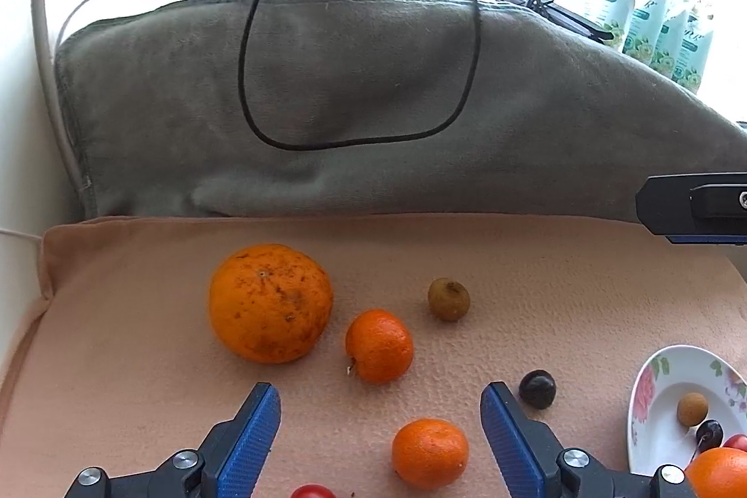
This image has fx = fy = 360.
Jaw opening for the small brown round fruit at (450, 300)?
3 cm.
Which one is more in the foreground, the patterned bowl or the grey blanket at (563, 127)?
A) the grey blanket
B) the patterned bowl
B
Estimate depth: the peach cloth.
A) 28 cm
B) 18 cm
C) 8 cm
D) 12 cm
B
